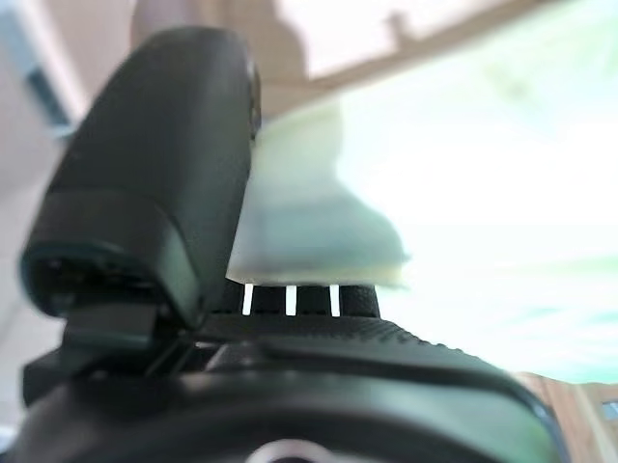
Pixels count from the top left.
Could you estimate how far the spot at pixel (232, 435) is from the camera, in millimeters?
42 mm

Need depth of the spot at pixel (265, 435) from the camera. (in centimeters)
4.2 cm

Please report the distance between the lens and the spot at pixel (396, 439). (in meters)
0.042 m

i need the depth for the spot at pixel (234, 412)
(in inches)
1.7 in

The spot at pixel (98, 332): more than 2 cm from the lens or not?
yep

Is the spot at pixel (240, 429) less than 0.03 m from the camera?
nope

